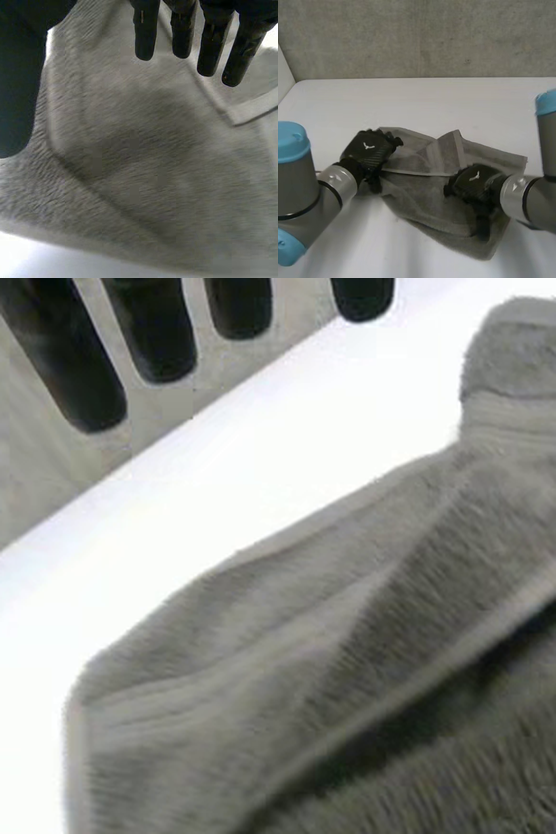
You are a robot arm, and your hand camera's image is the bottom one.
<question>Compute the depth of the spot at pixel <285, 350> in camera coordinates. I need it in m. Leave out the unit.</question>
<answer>0.776</answer>
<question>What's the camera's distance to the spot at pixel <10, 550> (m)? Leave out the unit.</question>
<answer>0.660</answer>
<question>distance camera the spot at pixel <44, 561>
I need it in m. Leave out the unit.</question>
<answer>0.609</answer>
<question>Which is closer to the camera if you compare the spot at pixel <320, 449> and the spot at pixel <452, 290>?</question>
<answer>spot at pixel <320, 449></answer>
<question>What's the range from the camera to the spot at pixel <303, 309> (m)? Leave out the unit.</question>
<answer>0.782</answer>
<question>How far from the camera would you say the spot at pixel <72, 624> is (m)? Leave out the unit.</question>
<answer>0.508</answer>
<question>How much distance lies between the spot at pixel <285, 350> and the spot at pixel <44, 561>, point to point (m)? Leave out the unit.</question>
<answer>0.331</answer>
